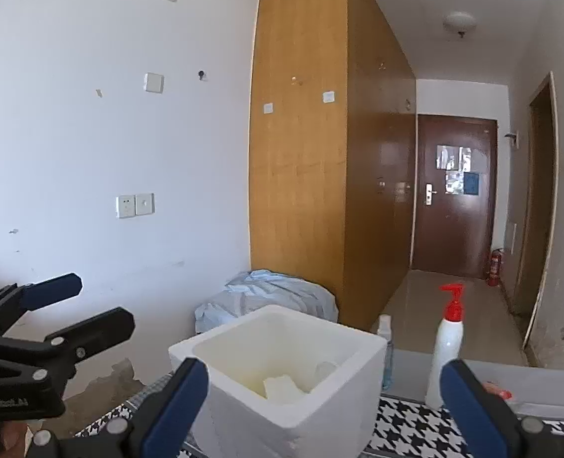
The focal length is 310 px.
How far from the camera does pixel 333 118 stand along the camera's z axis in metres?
1.44

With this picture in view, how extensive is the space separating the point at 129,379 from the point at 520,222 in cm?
325.0

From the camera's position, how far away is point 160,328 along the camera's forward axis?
4.135 ft

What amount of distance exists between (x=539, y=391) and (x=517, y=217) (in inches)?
111.39

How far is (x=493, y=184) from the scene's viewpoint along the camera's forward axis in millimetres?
3004

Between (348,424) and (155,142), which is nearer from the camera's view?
(348,424)

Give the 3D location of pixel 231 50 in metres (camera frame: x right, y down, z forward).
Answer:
(-0.307, -1.006, 1.487)

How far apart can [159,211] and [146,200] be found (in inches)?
3.53

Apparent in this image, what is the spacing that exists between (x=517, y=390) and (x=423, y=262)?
3511 mm

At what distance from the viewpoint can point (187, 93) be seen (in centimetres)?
130.0

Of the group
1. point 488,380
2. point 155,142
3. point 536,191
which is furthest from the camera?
point 536,191

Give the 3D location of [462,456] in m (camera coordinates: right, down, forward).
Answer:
(0.226, 0.286, 0.257)

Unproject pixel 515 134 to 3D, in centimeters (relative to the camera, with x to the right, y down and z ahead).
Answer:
(247.4, -117.6, 252.0)

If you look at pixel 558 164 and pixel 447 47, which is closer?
pixel 558 164

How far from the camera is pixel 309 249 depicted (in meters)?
1.61

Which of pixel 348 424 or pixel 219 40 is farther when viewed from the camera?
pixel 219 40

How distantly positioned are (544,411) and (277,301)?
1218 mm

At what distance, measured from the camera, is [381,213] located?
2.11 m

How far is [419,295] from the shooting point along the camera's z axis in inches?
108.73

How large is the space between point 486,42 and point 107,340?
3.17 meters

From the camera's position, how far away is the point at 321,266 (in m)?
1.58

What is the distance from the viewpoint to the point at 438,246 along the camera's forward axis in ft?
11.34

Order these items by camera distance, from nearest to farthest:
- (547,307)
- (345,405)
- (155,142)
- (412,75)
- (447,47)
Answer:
(345,405)
(155,142)
(547,307)
(447,47)
(412,75)
